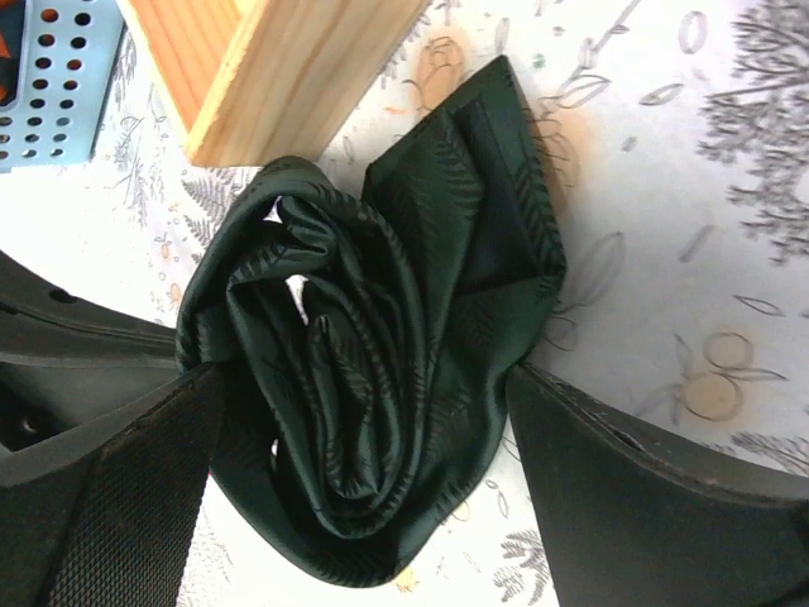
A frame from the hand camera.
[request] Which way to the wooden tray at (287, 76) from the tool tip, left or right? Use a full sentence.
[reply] Relative to the gripper, the wooden tray at (287, 76) is on the left.
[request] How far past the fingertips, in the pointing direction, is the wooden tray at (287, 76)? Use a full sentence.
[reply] Along the gripper's pointing direction, the wooden tray at (287, 76) lies ahead of the fingertips by 6.3cm.
